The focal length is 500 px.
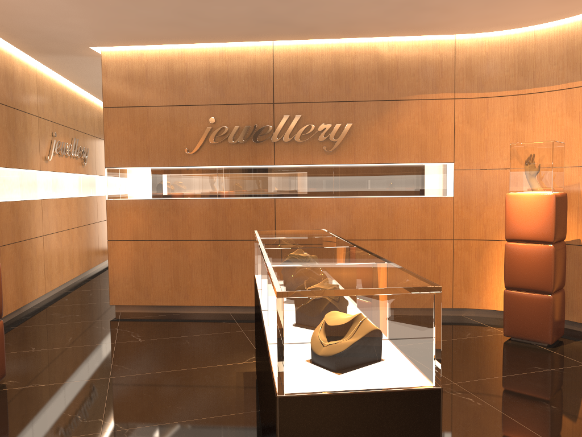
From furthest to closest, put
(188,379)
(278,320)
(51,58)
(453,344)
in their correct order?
(51,58) > (453,344) > (188,379) > (278,320)

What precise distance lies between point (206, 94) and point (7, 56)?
2.44 m

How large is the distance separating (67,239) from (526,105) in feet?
22.7

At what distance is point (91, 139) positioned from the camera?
9.54 m

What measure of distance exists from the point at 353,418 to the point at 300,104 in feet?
15.6

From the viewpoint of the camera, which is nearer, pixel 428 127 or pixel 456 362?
pixel 456 362

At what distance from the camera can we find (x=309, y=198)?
615 cm

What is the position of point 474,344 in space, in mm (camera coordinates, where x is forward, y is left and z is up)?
(5025, -1827, -1255)

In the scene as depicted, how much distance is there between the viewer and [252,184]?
244 inches

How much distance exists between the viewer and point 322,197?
6139 millimetres

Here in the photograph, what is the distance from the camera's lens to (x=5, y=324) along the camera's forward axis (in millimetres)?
5981

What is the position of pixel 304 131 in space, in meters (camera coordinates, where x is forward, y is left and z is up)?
(6.10, -0.16, 1.05)

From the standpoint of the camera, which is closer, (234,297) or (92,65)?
(234,297)

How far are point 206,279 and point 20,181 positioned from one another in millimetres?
2694

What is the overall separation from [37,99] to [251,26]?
138 inches

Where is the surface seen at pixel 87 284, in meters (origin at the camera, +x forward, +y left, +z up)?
(8.42, 3.40, -1.10)

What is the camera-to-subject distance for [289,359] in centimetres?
178

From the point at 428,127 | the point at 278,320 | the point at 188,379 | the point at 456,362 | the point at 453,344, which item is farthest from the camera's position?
the point at 428,127

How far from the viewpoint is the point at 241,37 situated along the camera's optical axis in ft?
19.0

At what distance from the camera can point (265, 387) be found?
2530 millimetres

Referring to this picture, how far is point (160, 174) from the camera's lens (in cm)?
629

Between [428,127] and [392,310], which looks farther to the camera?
[428,127]

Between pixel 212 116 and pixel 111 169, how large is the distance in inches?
56.7
